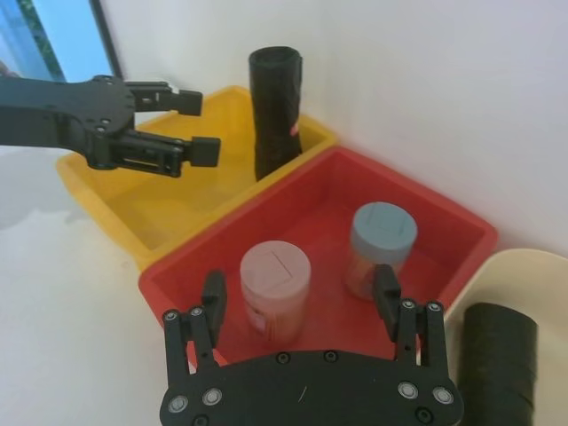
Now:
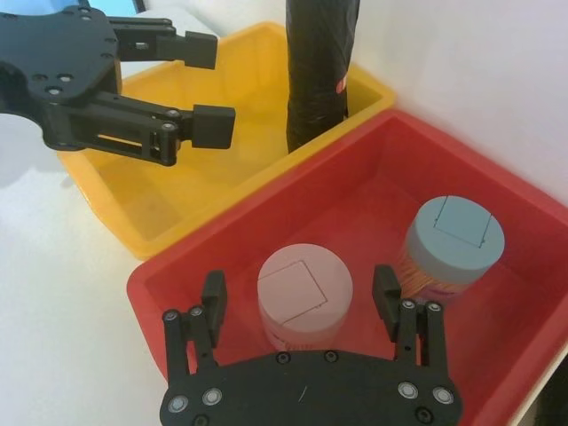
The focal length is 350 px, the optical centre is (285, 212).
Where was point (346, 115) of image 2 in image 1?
[300, 152]
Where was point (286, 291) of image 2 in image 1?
[262, 273]
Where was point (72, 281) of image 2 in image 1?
[79, 298]
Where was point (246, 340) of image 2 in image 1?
[232, 331]
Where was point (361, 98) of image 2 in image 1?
[311, 139]
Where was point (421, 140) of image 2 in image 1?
[358, 167]
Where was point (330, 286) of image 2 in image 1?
[294, 267]
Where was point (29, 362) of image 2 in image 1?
[45, 366]
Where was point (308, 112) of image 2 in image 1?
[270, 150]
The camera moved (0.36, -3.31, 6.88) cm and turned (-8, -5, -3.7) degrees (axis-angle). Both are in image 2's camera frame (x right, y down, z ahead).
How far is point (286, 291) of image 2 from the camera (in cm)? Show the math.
Same point in image 1: (262, 273)
Lens distortion: small
With the camera's turn undone = (262, 273) rotated by (8, 5, 3.7) degrees = (290, 223)
Disparity in y = 223 - 291 = -68 px
Pixels from centre = 223 - 212 = 11 px
Depth = (focal length * move down - pixels from centre * move ahead) / disparity = (350 * (-3.31) - 11 * 6.88) / (-68) = (-1158.5 - 75.68) / (-68) = -1234.18 / (-68) = 18.1 cm
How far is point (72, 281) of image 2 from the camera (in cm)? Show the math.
Same point in image 1: (79, 298)
Lens distortion: small
With the camera's turn undone = (79, 298) rotated by (8, 5, 3.7) degrees = (119, 233)
Disparity in y = 233 - 281 = -48 px
Pixels from centre = 233 - 212 = 21 px
Depth = (focal length * move down - pixels from centre * move ahead) / disparity = (350 * (-3.31) - 21 * 6.88) / (-48) = (-1158.5 - 144.48) / (-48) = -1302.98 / (-48) = 27.1 cm
